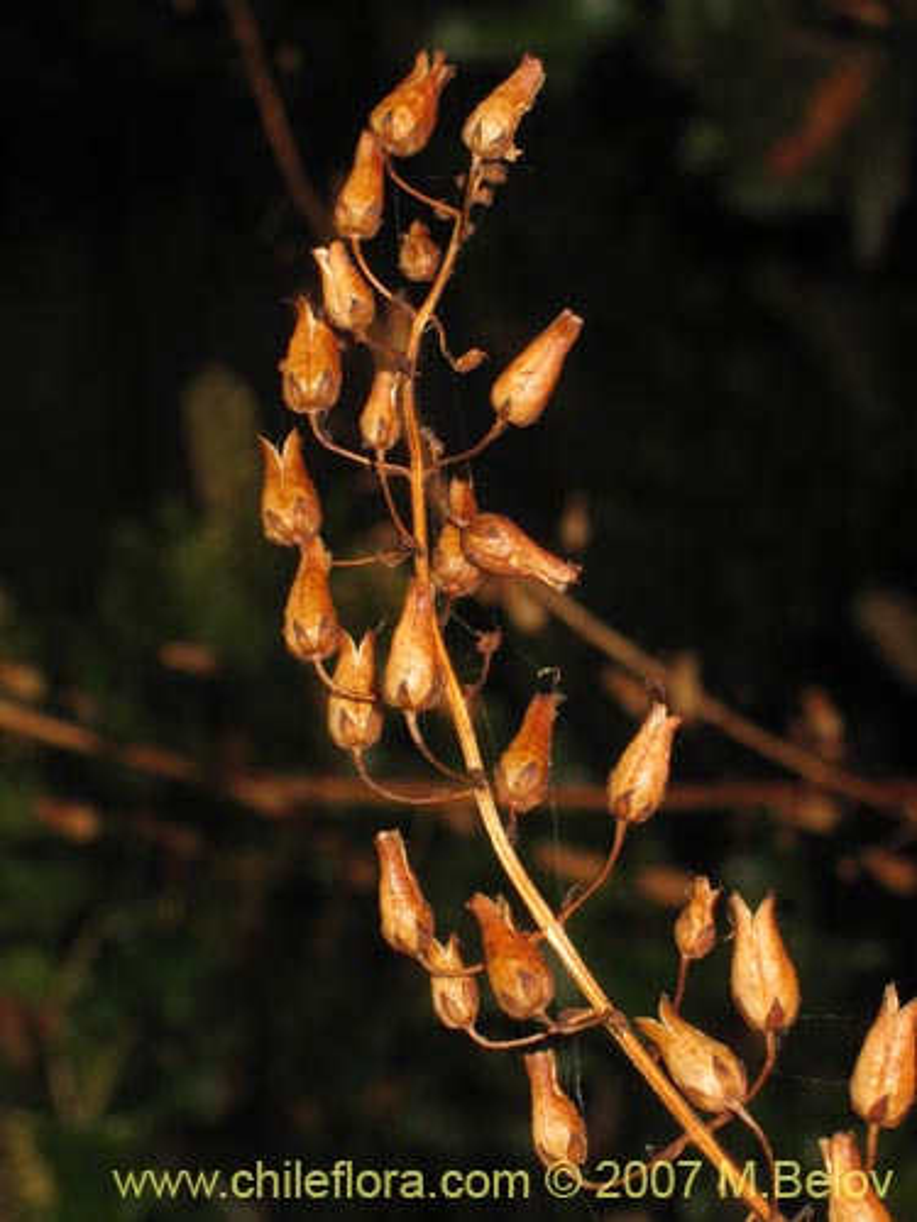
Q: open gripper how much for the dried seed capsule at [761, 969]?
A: 0.005 m
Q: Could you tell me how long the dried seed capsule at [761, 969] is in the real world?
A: 0.011 m
